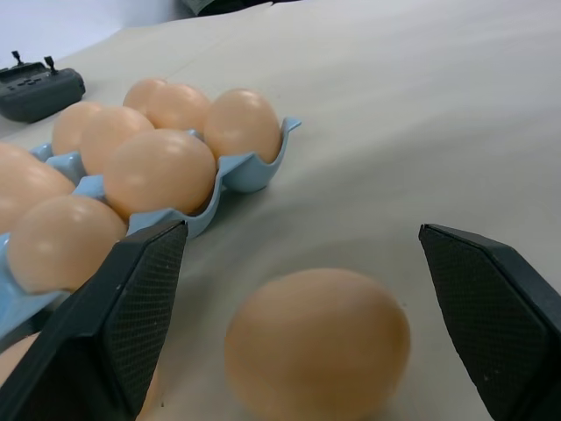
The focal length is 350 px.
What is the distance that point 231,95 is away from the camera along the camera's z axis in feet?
0.55

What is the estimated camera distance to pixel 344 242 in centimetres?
13.9

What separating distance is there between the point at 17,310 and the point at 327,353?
100 millimetres

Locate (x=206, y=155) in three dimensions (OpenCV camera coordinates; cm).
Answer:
(-3.1, -2.4, 15.1)

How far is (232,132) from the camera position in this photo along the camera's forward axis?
0.16m

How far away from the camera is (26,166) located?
0.15 m

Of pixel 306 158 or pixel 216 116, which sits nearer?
pixel 216 116

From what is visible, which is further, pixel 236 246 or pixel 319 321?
pixel 236 246

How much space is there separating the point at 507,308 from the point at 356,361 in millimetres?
33

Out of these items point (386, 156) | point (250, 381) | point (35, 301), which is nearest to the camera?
point (250, 381)

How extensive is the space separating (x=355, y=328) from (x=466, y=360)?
1.08 inches

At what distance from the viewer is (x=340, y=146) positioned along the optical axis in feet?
0.64

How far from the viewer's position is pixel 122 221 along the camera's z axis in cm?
13.6

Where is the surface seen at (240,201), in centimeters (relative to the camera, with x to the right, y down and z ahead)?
(-1.9, -0.5, 17.7)

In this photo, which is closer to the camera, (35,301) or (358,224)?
(35,301)

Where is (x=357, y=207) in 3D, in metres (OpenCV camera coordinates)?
(0.036, -0.002, 0.154)

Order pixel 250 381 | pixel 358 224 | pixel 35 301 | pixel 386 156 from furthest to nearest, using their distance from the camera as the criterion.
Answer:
1. pixel 386 156
2. pixel 358 224
3. pixel 35 301
4. pixel 250 381

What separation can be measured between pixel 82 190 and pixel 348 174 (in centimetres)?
12.3

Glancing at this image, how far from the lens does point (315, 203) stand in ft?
0.53

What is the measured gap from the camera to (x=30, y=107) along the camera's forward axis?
14.46 inches

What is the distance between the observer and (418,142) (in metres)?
0.18

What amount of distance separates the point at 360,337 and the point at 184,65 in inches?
16.61

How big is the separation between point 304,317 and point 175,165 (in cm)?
8.6
